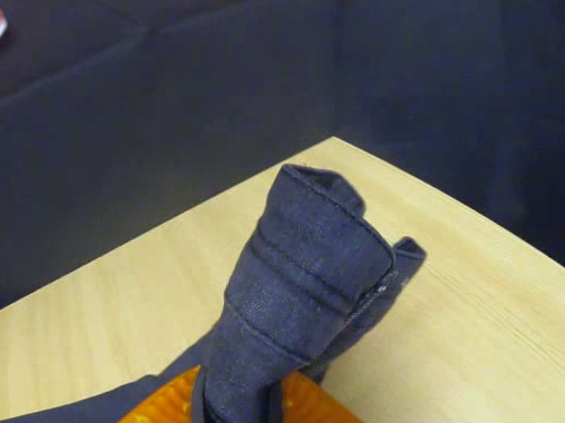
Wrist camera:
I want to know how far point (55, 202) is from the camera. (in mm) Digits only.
428
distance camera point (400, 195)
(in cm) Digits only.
35.8
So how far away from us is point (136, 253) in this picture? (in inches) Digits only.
14.3
